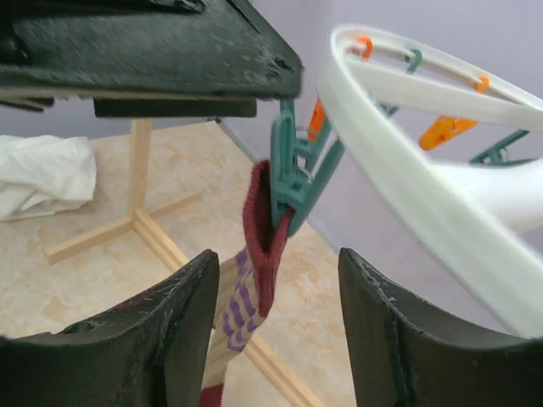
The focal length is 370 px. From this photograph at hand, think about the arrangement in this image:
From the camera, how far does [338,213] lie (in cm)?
73.4

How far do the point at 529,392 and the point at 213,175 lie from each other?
75.5 centimetres

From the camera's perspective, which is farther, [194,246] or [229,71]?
[194,246]

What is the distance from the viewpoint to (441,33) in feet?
1.676

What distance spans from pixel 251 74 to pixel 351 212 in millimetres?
627

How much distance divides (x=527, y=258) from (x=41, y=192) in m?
0.623

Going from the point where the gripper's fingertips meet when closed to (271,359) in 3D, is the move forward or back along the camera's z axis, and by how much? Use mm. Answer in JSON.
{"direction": "forward", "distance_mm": 340}

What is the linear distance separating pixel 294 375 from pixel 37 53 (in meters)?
0.482

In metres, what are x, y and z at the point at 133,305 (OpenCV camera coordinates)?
(-0.033, 0.024, 0.089)

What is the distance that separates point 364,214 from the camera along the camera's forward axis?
685mm

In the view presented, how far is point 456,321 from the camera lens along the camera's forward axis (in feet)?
0.256

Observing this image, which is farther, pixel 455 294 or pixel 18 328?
pixel 455 294

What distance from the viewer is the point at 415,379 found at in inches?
2.47

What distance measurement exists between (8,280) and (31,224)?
0.321ft

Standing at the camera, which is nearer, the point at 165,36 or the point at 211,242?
the point at 165,36

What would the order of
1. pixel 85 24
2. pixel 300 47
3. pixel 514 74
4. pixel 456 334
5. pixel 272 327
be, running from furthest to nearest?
pixel 300 47, pixel 272 327, pixel 514 74, pixel 85 24, pixel 456 334

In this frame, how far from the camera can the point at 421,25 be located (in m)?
0.530

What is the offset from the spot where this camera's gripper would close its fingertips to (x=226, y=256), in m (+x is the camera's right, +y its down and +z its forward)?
(-0.081, 0.070, 0.489)

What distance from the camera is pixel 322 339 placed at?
58.2 cm

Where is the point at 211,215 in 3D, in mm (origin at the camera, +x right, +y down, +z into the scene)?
(-111, 23, 693)

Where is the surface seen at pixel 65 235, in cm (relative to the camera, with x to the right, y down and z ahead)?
(-31.4, 4.9, 57.3)

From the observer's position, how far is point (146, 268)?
57.4cm

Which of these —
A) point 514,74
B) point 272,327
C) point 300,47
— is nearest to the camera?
point 514,74

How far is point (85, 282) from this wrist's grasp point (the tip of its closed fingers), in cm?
47.4

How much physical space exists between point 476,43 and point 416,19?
0.326 ft

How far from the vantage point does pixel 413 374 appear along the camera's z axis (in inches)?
2.52

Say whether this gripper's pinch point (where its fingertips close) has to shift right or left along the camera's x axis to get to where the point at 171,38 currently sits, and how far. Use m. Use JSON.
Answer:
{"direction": "left", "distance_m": 0.029}
